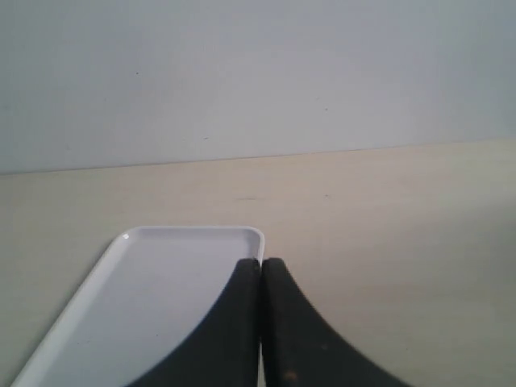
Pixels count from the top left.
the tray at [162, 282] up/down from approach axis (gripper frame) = Down by 8 inches.
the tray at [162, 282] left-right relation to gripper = Left.
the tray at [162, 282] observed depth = 18 inches.
